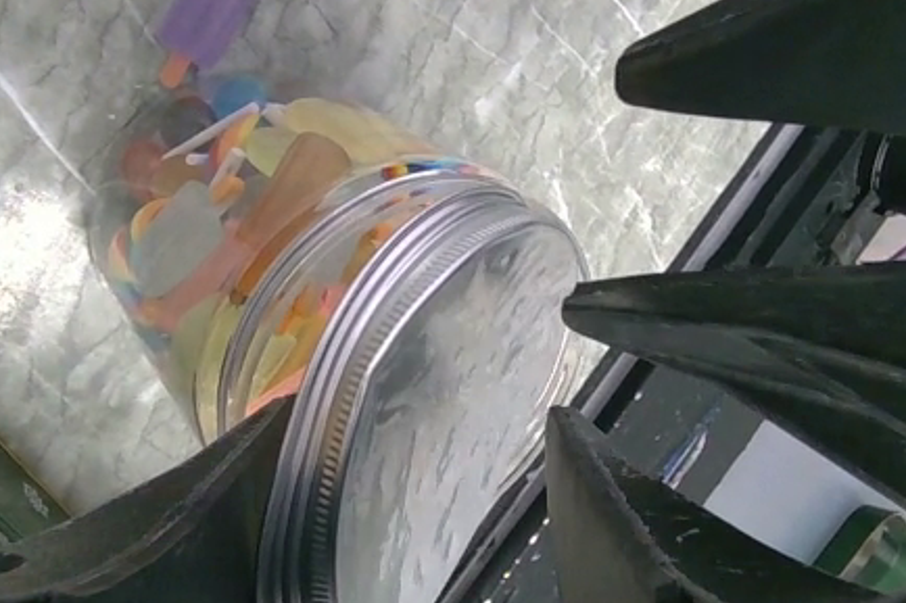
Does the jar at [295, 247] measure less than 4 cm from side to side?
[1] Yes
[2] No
2
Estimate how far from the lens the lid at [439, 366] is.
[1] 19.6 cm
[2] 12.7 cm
2
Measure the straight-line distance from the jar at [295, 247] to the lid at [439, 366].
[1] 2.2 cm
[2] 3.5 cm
2
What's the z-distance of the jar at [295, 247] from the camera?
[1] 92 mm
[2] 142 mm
2
